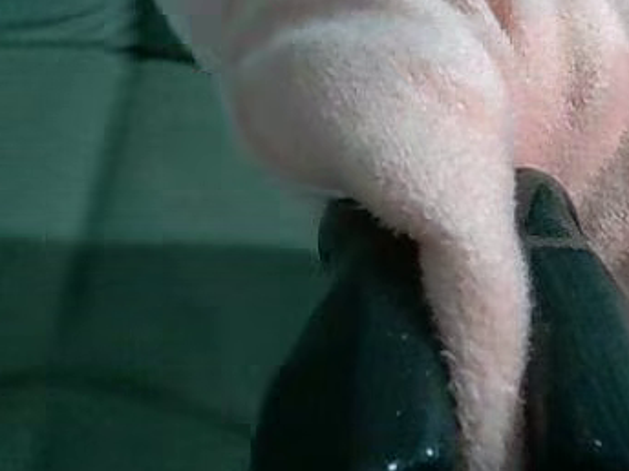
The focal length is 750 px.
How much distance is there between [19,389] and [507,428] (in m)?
0.404

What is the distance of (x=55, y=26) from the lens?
58.9 cm

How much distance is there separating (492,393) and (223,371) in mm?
392

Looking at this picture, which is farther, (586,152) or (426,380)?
(586,152)

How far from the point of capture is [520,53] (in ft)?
0.333

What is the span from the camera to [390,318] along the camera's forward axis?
61mm

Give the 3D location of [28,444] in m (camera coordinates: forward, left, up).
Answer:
(0.404, 0.140, -0.103)

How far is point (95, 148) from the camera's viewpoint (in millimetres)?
545

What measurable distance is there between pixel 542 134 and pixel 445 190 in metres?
0.042

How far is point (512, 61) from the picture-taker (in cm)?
10.0

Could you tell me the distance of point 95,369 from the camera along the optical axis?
435 mm

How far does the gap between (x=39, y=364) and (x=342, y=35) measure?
0.393 m

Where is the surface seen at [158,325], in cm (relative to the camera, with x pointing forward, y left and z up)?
(45.7, 8.9, -5.2)

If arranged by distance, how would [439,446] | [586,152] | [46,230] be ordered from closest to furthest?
[439,446] < [586,152] < [46,230]

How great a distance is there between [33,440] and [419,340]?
38.7 cm

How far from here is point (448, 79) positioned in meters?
0.073

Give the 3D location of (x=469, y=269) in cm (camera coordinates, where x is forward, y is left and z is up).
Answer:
(6.2, -1.3, -0.3)

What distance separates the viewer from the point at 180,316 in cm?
46.3

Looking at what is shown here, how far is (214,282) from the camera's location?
0.481m

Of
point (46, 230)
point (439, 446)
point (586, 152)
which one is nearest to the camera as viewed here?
point (439, 446)

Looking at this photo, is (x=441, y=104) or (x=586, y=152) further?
(x=586, y=152)

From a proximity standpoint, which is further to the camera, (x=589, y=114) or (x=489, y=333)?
(x=589, y=114)

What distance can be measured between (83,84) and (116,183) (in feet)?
0.334
